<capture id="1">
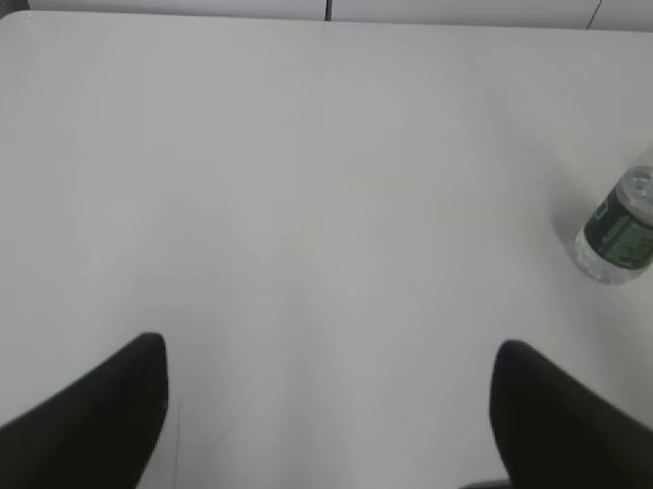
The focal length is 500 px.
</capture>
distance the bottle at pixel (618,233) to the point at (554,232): 2.8 inches
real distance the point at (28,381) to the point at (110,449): 11.9 inches
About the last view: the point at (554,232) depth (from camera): 18.4 inches
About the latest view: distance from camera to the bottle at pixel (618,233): 15.7 inches
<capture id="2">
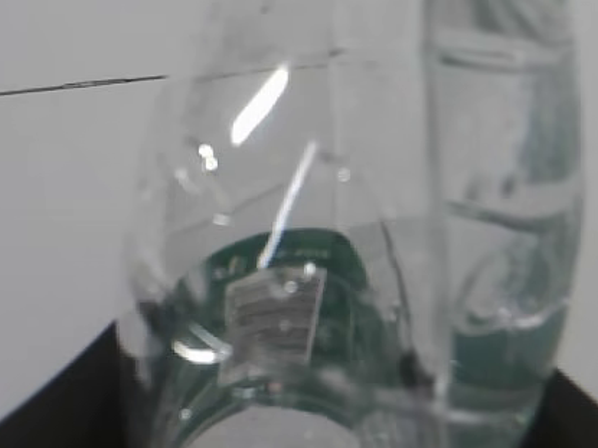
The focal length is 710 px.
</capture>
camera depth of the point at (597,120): 11.8 inches
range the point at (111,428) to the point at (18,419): 0.5 inches
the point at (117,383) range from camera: 3.7 inches
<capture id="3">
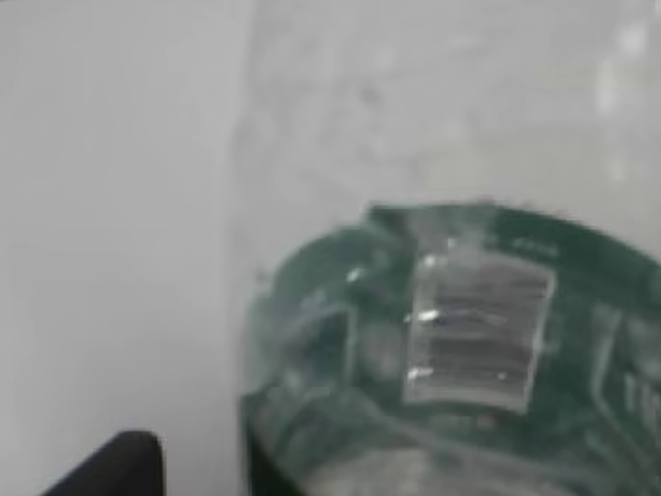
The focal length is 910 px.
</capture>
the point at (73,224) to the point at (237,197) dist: 1.8 inches
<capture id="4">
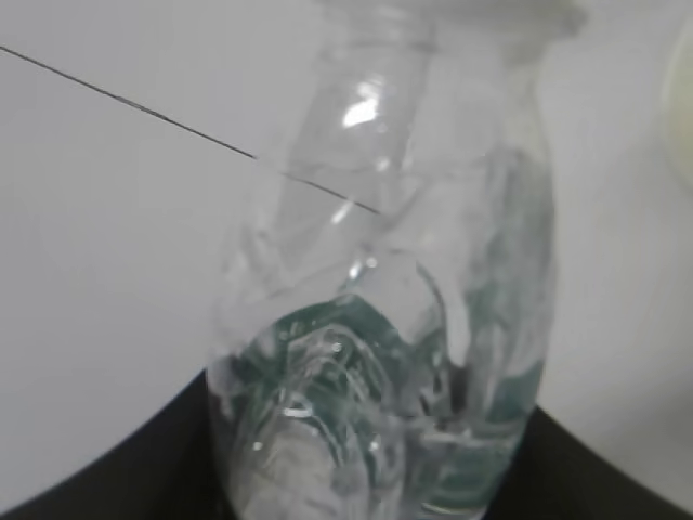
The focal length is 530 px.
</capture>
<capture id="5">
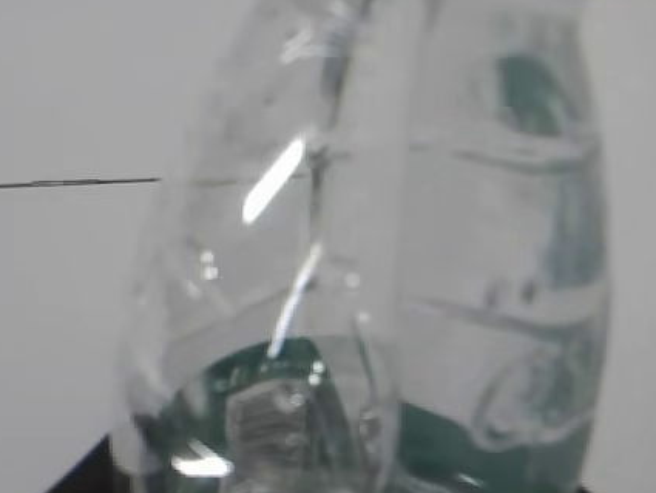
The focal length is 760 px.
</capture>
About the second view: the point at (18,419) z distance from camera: 3.4 inches
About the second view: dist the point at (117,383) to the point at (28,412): 0.4 inches
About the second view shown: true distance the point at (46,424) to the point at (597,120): 10.7 inches
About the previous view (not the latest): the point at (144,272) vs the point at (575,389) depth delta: 7.6 inches
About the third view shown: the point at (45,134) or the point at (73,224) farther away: the point at (45,134)
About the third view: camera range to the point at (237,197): 10.6 inches
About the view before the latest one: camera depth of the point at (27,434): 14.3 inches
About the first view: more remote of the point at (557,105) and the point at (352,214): the point at (557,105)
